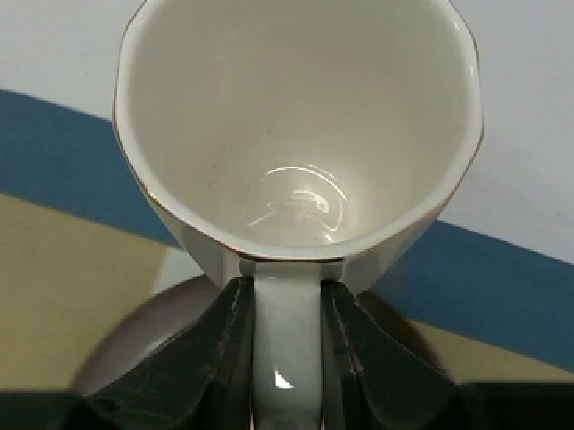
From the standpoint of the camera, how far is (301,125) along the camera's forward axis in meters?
0.180

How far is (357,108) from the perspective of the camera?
0.550 feet

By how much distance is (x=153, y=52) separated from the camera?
0.442 feet

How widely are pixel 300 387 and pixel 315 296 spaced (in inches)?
0.76

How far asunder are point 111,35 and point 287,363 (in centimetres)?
32.8

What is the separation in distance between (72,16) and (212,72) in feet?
0.936

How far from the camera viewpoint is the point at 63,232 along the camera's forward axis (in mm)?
352

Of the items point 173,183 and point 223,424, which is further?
point 173,183

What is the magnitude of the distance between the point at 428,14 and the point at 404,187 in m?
0.045

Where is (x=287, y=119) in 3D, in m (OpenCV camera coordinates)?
(0.000, -0.028, 0.178)

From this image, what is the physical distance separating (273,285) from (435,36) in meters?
0.067

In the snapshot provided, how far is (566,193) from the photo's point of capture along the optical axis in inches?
16.16

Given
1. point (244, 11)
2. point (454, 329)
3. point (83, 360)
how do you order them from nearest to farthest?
1. point (244, 11)
2. point (83, 360)
3. point (454, 329)

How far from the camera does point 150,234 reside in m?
0.359

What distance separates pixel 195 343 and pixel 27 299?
27.3 cm

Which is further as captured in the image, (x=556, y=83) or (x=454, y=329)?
(x=556, y=83)

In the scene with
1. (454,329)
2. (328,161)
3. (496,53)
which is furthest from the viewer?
(496,53)

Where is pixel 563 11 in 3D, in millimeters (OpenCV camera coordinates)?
(207, -152, 454)

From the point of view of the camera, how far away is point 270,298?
13.1 cm

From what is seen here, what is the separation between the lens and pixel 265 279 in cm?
13.4

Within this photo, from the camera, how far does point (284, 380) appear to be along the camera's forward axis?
124 millimetres

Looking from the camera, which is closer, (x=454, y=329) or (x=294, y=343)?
(x=294, y=343)

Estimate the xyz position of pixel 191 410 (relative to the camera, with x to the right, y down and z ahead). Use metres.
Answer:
(-0.011, 0.022, 0.069)
